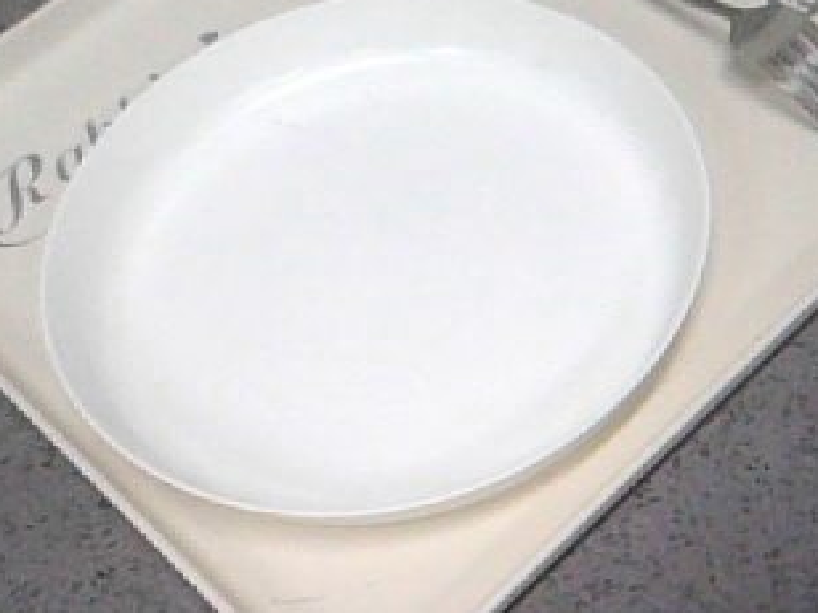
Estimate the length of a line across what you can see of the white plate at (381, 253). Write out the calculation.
Actual span: about 18.3 cm
Opposite edges: (46, 254), (705, 254)
Apparent span = 705 - 46 = 659 px
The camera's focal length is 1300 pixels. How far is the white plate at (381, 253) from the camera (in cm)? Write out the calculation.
Depth = focal length * actual span / apparent span = 1300 * 18.3 / 659 = 36.1 cm
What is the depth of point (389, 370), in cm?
35.1
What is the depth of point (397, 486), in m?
0.333
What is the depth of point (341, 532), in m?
0.331
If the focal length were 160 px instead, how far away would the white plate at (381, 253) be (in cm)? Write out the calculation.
Depth = focal length * actual span / apparent span = 160 * 18.3 / 659 = 4.4 cm
